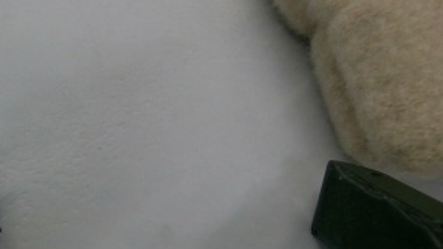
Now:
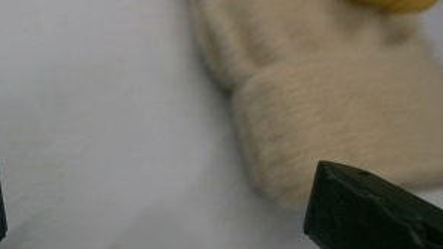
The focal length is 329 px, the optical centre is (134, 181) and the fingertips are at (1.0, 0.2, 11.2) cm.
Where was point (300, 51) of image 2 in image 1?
out of view
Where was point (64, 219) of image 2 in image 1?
[104, 196]
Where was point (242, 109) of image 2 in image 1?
[329, 51]
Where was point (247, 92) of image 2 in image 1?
[337, 27]
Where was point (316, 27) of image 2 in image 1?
out of view
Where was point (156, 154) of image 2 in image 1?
[215, 118]
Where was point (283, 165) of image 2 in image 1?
[397, 119]
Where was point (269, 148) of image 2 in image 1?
[374, 98]
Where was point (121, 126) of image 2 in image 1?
[171, 87]
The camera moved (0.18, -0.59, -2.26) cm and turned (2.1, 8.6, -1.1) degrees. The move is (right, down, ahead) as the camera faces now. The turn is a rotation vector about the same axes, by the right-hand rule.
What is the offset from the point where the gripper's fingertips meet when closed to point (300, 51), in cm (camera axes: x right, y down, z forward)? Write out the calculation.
Same point in image 1: out of view, so can't triangulate
Depth by eye ≈ 14.7 cm
Right of the camera = (x − centre x) × depth / focal length = (300 − 134) × 14.7 / 329 = 7.4 cm
Down from the camera = (y − centre y) × depth / focal length = (51 − 181) × 14.7 / 329 = -5.8 cm
Offset = (right, down, depth) − fingertips = (7.4, -5.8, 14.7) − (1.0, 0.2, 11.2) = (6.4, -6.0, 3.5) cm
Is that point where the fingertips would close? no
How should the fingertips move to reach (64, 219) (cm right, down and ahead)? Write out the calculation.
Same point in image 1: (104, 196)
Lens distortion: small
Without the rotation = (104, 196) rotated by (-2.1, -8.6, 1.1) degrees = (53, 208)
Disparity in x = 53 − 64 = -11 px
Pixels from centre = 53 − 134 = -81 px
Depth = (focal length × move right − pixels from centre × move ahead) / disparity = (329 × 0.18 − (-81) × (-2.26)) / (-11) = (59.22 − 183.06) / (-11) = -123.84 / (-11) = 11.3 cm
Right of the camera = (x − centre x) × depth / focal length = (64 − 134) × 11.3 / 329 = -2.4 cm
Down from the camera = (y − centre y) × depth / focal length = (219 − 181) × 11.3 / 329 = 1.3 cm
Offset = (right, down, depth) − fingertips = (-2.4, 1.3, 11.3) − (1.0, 0.2, 11.2) = (-3.4, 1.1, 0.1) cm
Is that point where the fingertips would close? maybe
